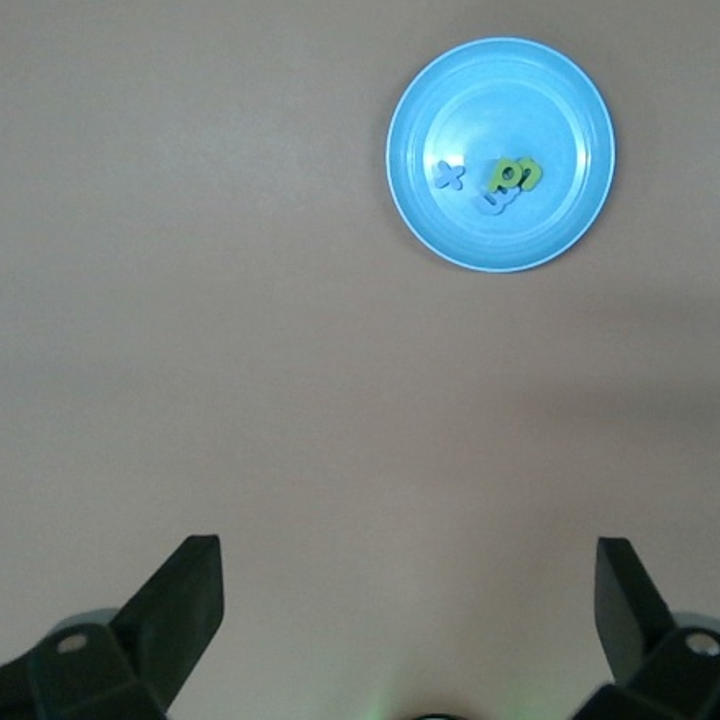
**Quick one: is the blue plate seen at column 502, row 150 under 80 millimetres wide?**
Nope.

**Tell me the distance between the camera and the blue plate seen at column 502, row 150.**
572 millimetres.

